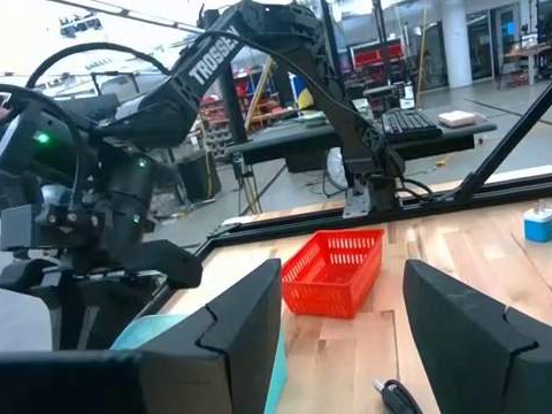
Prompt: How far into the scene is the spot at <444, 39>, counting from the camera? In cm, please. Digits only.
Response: 404.9

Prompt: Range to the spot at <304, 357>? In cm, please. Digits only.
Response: 41.7

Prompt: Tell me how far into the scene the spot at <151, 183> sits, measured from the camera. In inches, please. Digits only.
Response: 15.1

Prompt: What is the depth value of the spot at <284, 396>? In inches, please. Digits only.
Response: 14.6

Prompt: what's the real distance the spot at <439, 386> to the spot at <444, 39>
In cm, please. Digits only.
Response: 479.7

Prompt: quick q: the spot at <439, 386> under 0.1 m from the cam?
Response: yes

